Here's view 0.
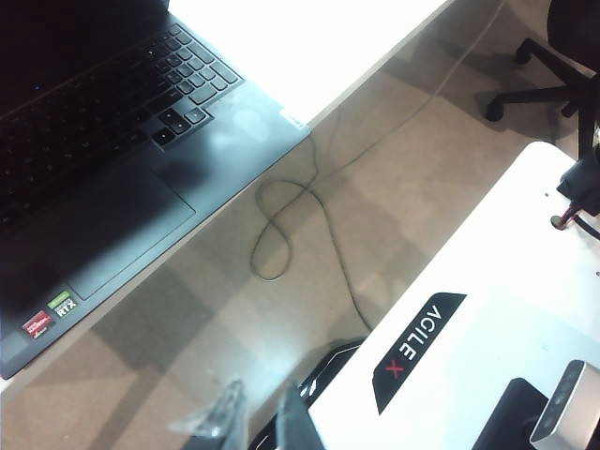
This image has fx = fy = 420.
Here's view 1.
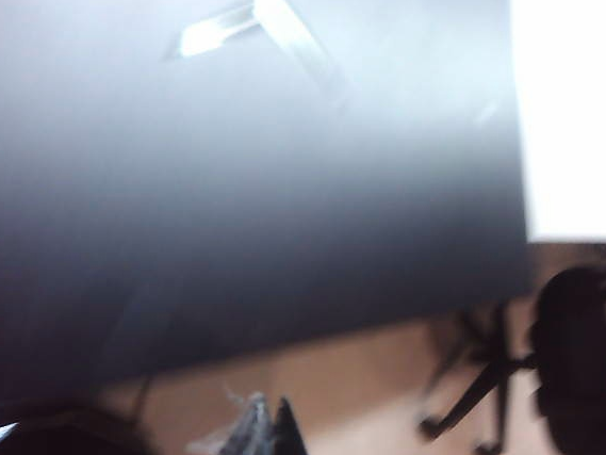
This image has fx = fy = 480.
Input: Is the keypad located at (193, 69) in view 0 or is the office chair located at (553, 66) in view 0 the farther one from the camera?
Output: Probably the office chair.
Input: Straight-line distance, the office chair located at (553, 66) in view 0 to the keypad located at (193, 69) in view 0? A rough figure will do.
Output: Roughly 162 cm in a straight line.
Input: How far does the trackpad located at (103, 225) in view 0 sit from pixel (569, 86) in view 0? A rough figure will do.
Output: Best guess: 170 cm.
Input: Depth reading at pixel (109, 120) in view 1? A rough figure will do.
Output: Maybe 9 cm.
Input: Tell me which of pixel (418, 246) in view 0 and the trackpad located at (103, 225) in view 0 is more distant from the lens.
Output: That's pixel (418, 246) in view 0.
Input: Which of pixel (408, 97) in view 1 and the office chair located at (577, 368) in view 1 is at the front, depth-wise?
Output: Pretty sure it's pixel (408, 97) in view 1.
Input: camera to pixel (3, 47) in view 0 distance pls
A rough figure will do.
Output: Approximately 40 cm.
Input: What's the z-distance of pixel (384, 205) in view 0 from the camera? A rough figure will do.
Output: 136 cm or so.
